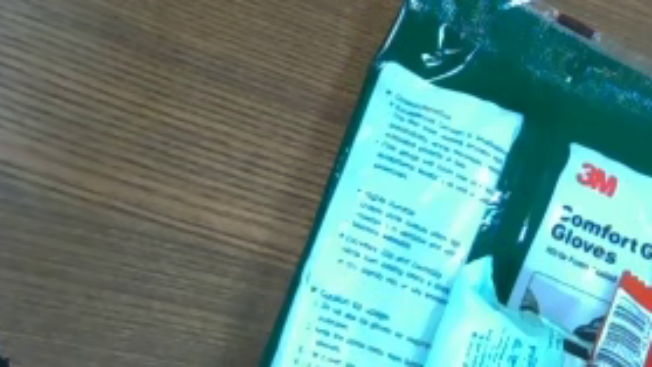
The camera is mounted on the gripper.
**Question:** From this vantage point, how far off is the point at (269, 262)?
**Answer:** Estimated at 25.0 cm.

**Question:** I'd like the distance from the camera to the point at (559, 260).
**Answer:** Roughly 25.4 cm from the viewpoint.

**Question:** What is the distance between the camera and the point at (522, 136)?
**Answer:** It's about 25.3 cm away.

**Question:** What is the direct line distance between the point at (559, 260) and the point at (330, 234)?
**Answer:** Straight line: 8.0 cm.

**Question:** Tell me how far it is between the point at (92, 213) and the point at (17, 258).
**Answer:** Somewhere around 2.4 cm.

